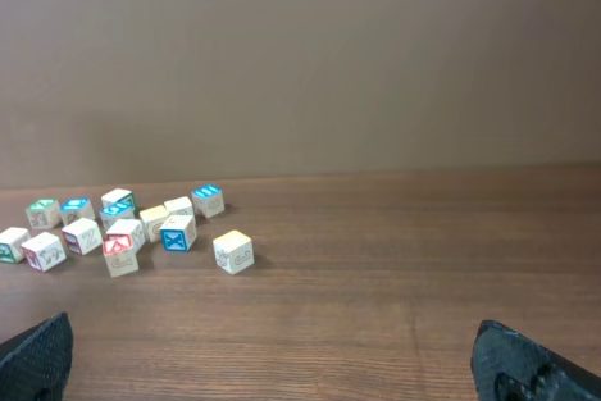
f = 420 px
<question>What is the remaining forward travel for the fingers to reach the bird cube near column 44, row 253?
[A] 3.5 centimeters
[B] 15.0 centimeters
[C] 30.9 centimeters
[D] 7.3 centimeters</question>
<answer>C</answer>
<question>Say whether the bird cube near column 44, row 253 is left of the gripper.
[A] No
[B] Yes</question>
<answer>B</answer>
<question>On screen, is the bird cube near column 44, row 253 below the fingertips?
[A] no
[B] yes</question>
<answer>A</answer>
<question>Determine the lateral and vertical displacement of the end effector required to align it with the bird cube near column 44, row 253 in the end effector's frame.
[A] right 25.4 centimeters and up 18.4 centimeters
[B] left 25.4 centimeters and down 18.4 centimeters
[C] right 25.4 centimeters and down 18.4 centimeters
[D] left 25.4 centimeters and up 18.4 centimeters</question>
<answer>B</answer>
